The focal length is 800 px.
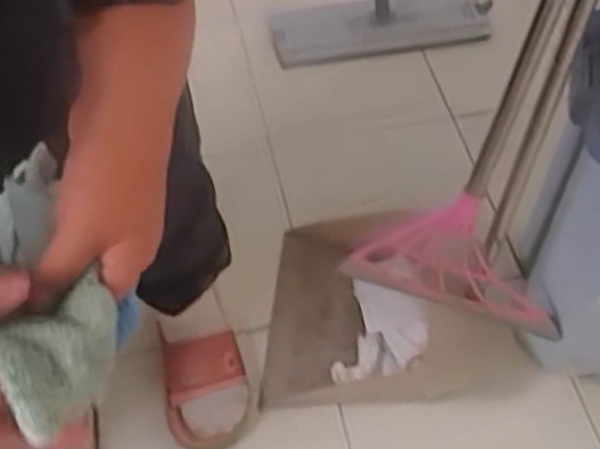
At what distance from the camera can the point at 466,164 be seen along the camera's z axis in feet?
3.983

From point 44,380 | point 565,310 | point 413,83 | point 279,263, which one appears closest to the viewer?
point 44,380

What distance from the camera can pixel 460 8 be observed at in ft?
4.608

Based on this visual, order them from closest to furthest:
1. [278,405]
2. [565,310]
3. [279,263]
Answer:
[565,310] < [278,405] < [279,263]

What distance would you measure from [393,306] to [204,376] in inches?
10.10

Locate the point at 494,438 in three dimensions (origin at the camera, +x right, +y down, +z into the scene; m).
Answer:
(0.242, 0.264, 1.029)

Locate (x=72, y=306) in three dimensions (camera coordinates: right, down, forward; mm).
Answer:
(-109, 39, 389)

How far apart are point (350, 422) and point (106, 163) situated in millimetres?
704

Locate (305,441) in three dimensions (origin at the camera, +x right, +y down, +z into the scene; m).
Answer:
(0.006, 0.264, 1.011)

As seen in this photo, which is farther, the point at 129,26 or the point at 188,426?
the point at 188,426

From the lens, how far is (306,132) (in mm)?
1287

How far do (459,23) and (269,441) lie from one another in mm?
794

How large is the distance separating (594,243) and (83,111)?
60.1cm

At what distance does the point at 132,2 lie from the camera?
0.365 meters

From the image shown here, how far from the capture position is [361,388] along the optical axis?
3.388 feet

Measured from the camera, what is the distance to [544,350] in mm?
1035

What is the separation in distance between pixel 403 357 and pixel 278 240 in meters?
0.260

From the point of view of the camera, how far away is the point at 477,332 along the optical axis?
1058mm

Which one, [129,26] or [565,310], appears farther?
[565,310]

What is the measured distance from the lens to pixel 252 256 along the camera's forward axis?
1.154 metres

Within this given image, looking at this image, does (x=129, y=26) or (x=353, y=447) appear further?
(x=353, y=447)

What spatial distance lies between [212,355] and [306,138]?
1.384 ft

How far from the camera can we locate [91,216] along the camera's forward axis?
382mm
